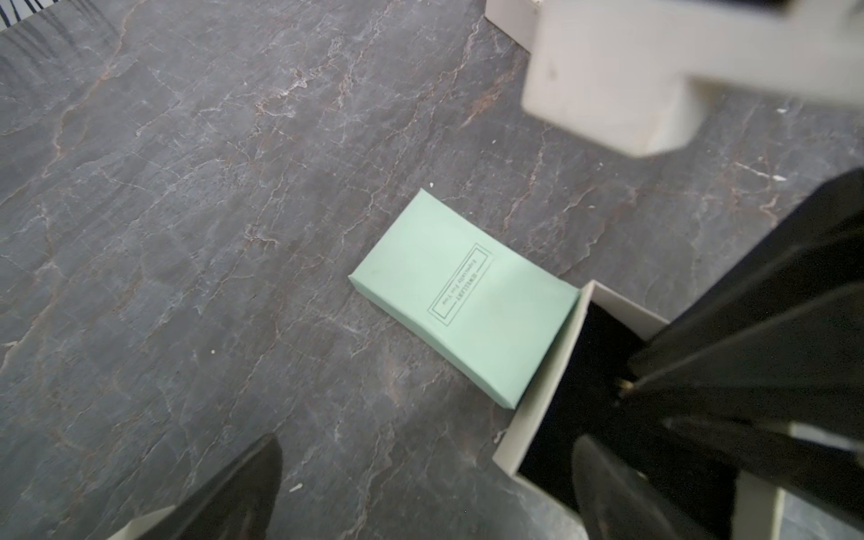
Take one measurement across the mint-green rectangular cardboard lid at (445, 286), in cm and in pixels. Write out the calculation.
Real size ≈ 7.8 cm
Edges: (377, 243), (546, 351)
Apparent size = √((546 − 377)² + (351 − 243)²) = 201 px
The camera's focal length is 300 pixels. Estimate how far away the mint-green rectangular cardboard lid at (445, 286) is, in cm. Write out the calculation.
Distance = focal length × real size / apparent size = 300 × 7.8 / 201 = 11.6 cm
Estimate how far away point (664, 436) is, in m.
0.11
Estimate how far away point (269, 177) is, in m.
0.18
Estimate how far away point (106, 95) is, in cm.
21.2
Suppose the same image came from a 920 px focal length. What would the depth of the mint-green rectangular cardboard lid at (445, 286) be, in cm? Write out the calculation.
Distance = focal length × real size / apparent size = 920 × 7.8 / 201 = 35.7 cm
